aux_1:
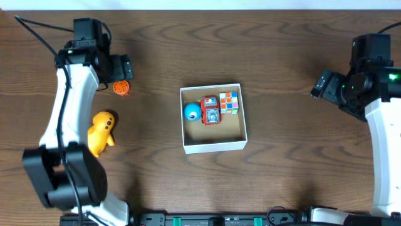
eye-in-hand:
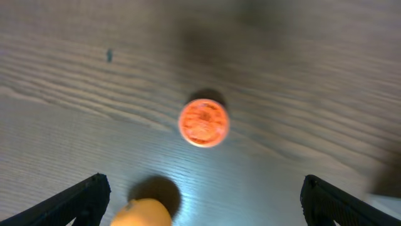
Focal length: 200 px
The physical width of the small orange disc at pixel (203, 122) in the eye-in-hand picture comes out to 55 mm.
